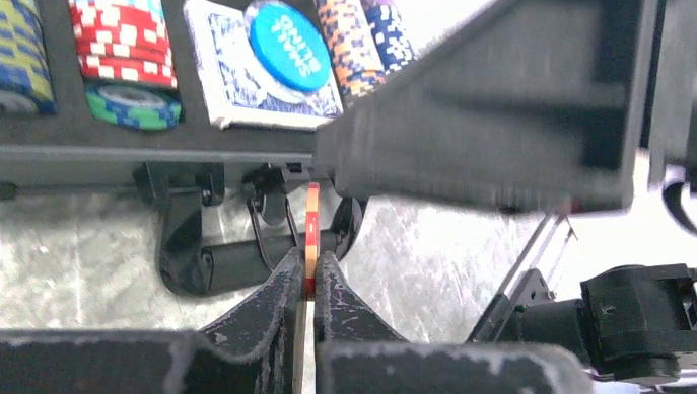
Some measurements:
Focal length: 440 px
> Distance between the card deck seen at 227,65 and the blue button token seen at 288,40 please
3.6 centimetres.
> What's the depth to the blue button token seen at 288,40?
22.9 centimetres.
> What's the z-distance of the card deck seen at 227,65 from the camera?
21.5 centimetres.
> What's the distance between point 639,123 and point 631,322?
29.8 centimetres.
